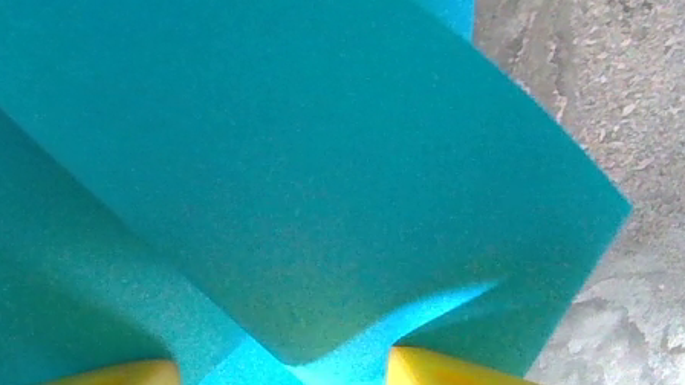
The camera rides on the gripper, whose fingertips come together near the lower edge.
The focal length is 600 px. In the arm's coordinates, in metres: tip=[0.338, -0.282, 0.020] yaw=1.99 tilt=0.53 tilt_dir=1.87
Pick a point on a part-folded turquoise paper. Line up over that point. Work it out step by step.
Part-folded turquoise paper: at (123, 93)
Going straight down, the gripper lands at: (260, 369)
Error right in the picture: about -0.016 m
Error up in the picture: about 0.051 m
Picture right, in the arm's axes = (cos(yaw), sin(yaw)) = (cos(1.99), sin(1.99)) = (-0.407, 0.913)
Picture up, in the arm's axes = (-sin(yaw), cos(yaw)) = (-0.913, -0.407)
Move = error right * picture right + error up * picture up = -0.016 * (-0.407, 0.913) + 0.051 * (-0.913, -0.407) = (-0.040, -0.035) m
New position = tip + move = (0.338, -0.282) + (-0.040, -0.035) = (0.298, -0.317) m
Distance to move = sqrt((-0.040)^2 + (-0.035)^2) = 0.053 m
Lined up before the move (within 0.02 m)? 0.053 >= 0.02, so no
